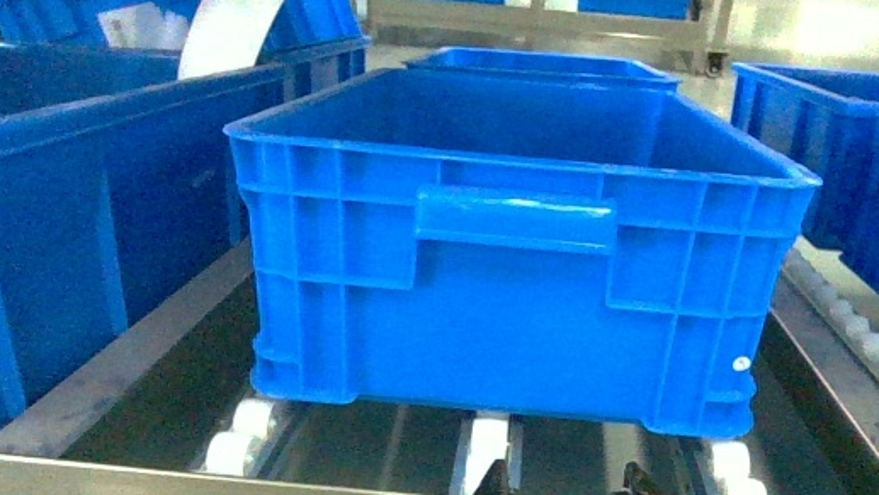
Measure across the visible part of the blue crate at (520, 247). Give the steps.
True size ~ 28.2 cm
Edge pixels: (250, 223), (777, 271)
Size in the image = sqrt((777 - 250)**2 + (271 - 223)**2) = 529 px
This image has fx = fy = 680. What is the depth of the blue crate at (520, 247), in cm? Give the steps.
Depth = focal length * true size / size in the image = 680 * 28.2 / 529 = 36.2 cm
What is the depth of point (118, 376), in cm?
38.8
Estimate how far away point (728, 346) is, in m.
0.383
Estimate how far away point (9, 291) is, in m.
0.350
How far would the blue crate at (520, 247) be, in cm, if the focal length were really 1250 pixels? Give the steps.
Depth = focal length * true size / size in the image = 1250 * 28.2 / 529 = 66.6 cm
